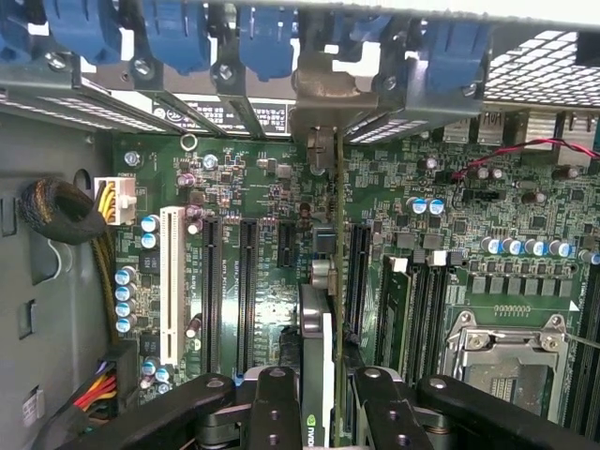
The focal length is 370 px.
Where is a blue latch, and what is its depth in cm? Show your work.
Position in the image: (266, 37)
Opposite edges: (240, 43), (291, 44)
Apparent size = √((291 − 240)² + (44 − 43)²) = 51 px
Physical size ≈ 1.1 cm
Distance = focal length × physical size / apparent size = 370 × 1.1 / 51 = 8.0 cm
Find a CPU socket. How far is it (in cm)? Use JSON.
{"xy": [511, 361], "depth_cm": 22.0}
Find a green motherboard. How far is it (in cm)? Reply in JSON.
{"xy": [470, 216], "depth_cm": 20.9}
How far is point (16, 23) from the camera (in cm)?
8.0
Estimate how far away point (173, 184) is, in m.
0.201
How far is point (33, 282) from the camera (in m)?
0.151
